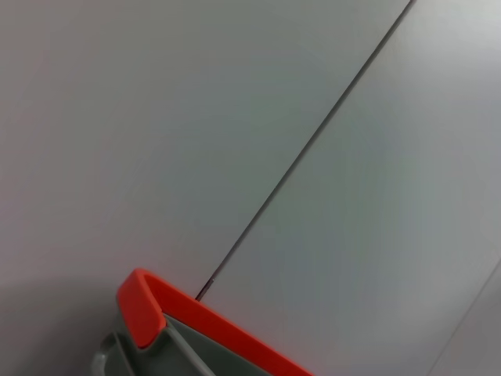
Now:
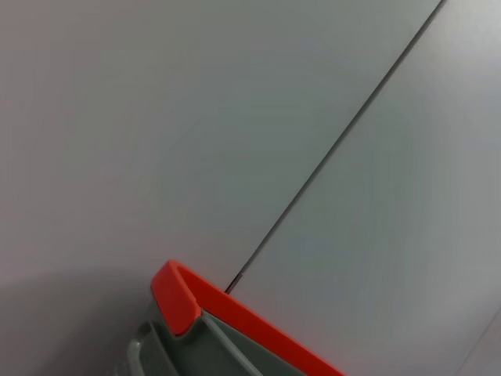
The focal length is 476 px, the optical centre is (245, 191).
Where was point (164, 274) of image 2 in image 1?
[130, 284]
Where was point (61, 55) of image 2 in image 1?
[18, 59]
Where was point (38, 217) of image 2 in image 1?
out of view
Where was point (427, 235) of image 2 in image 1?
[397, 234]
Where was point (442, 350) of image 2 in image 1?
[415, 348]
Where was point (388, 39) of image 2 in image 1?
[355, 40]
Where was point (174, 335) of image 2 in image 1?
[138, 348]
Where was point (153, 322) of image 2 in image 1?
[118, 334]
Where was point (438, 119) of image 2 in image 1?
[406, 119]
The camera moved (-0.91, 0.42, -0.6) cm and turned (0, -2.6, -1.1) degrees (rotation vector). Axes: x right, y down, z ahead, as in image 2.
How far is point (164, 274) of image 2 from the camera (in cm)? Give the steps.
In image 1: (130, 284)
Lens distortion: small
Corrected for the turn = (130, 284) rotated by (0, 2.6, 1.1) degrees = (151, 281)
Disparity in x = 151 - 164 = -13 px
Pixels from centre = 151 - 245 = -94 px
Depth = (focal length · move right - pixels from centre · move ahead) / disparity = (476 · (-0.91) - (-94) · (-0.6)) / (-13) = (-433.16 - 56.4) / (-13) = -489.56 / (-13) = 37.7 cm
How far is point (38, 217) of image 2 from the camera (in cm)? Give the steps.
In image 1: out of view, so can't triangulate
Depth by eye ≈ 40.6 cm
